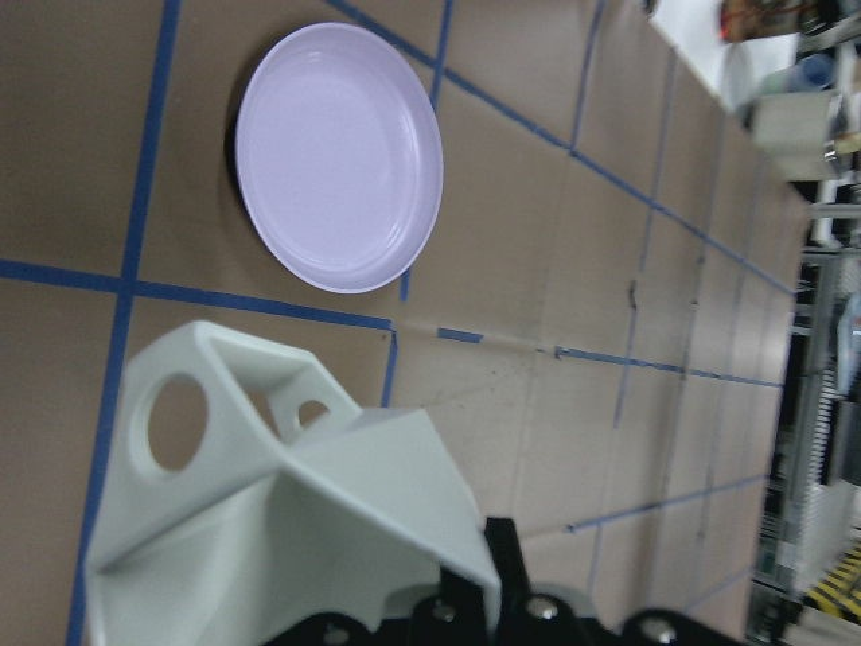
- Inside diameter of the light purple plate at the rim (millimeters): 189
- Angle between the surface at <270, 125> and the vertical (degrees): 85
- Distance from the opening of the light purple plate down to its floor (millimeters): 15
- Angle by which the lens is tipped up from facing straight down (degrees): 48
